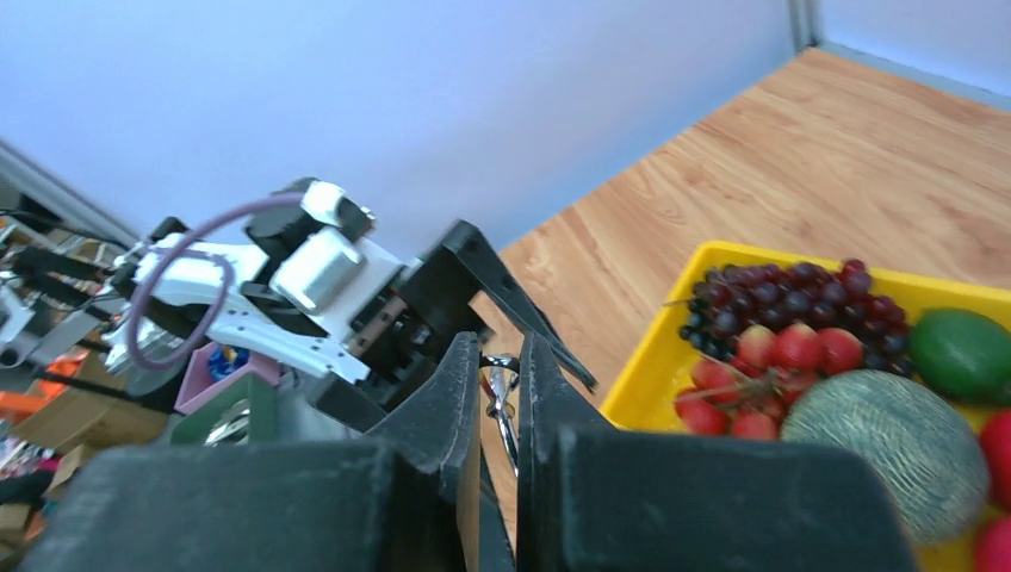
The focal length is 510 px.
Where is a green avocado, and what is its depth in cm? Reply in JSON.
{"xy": [960, 342], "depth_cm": 39.4}
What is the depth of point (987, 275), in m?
0.469
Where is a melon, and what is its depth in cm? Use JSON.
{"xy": [868, 411], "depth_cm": 34.1}
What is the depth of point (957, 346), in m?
0.393
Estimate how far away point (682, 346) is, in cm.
56.2
